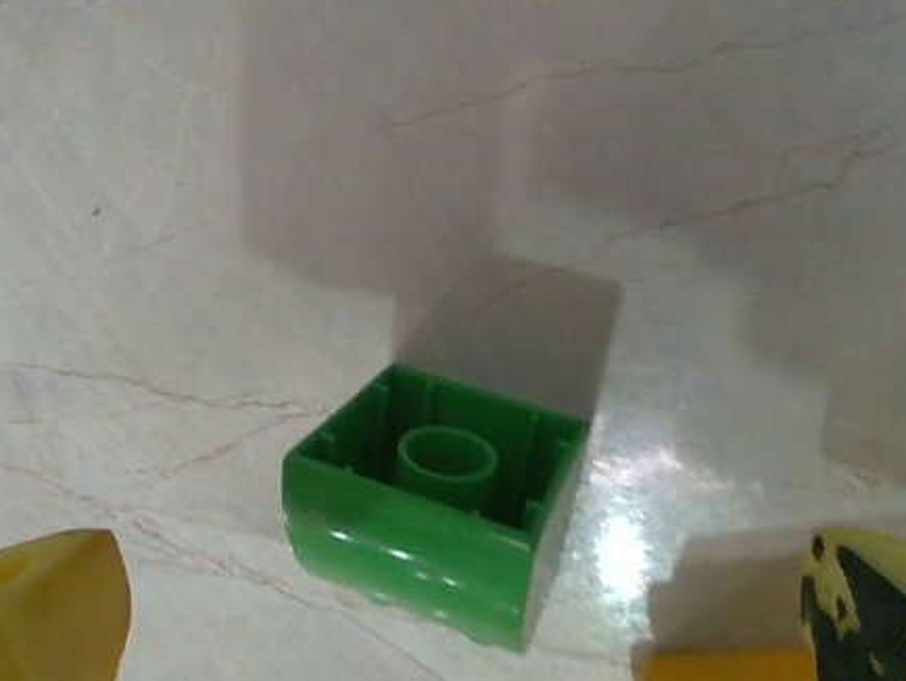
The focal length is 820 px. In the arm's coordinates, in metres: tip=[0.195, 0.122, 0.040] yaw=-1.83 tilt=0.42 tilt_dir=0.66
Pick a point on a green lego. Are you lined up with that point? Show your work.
Green lego: at (428, 498)
Where the gripper would land: (462, 571)
Gap right in the image ≈ -0.007 m
Gap up in the image ≈ 0.004 m
Image right, in the arm's axes = (cos(yaw), sin(yaw)) = (cos(-1.83), sin(-1.83)) = (-0.256, -0.967)
Image up, in the arm's axes = (-sin(yaw), cos(yaw)) = (0.967, -0.256)
Move = gap right × image right + gap up × image up = -0.007 × (-0.256, -0.967) + 0.004 × (0.967, -0.256) = (0.006, 0.006) m
Target = tip + move = (0.195, 0.122) + (0.006, 0.006) = (0.201, 0.128) m
Length of the move = √(0.006² + 0.006²) = 0.008 m
Lined up (within 0.02 m)? 0.008 < 0.02, so yes
